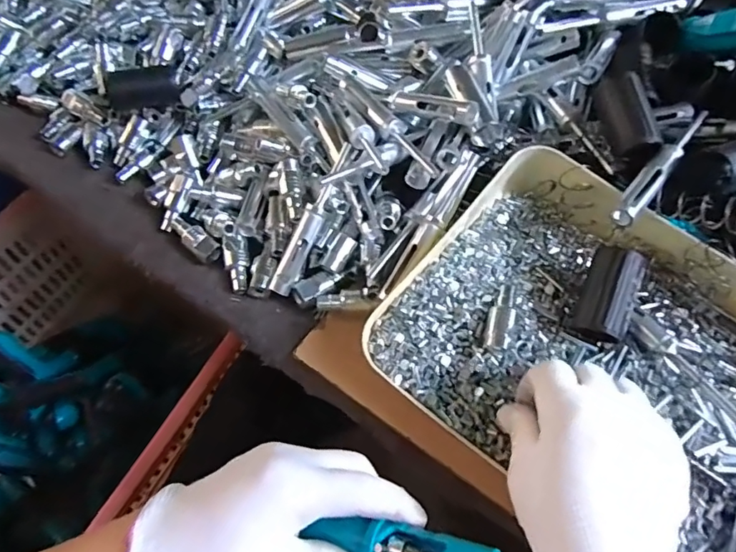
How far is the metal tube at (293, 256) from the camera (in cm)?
41.0
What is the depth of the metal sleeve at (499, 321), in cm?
35.9
